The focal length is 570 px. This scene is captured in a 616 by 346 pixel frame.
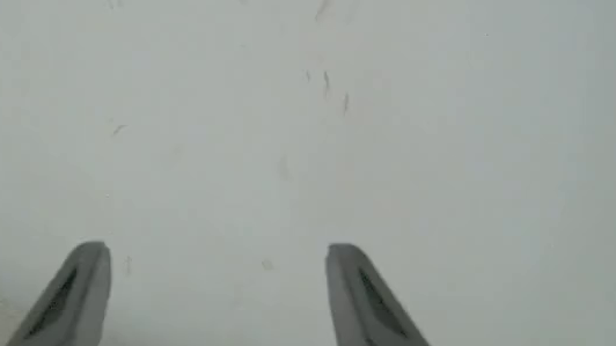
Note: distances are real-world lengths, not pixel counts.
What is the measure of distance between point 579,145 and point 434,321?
0.166m

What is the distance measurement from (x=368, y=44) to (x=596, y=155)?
17.4 centimetres

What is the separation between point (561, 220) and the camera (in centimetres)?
43.7

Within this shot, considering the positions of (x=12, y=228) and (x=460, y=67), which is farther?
(x=12, y=228)

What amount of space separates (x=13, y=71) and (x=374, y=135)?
314 millimetres

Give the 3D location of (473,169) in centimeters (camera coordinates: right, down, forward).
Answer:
(11.8, -0.2, 44.1)

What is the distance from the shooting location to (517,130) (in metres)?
0.430

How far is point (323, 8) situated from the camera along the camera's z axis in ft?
1.422

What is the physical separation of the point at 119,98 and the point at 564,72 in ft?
1.086

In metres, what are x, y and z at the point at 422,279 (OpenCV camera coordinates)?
(0.089, 0.085, 0.464)

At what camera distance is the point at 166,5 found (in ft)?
1.475

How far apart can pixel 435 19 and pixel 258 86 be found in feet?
0.439

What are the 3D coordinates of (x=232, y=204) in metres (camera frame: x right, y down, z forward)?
(-0.064, 0.026, 0.479)

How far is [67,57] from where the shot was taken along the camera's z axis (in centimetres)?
47.2

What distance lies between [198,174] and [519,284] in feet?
0.870

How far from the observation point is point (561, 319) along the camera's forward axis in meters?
0.451

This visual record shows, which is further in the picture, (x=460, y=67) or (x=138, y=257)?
(x=138, y=257)

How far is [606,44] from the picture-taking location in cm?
41.0

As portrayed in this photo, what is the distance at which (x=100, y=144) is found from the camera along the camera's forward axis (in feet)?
1.594

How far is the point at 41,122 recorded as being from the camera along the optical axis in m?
0.490
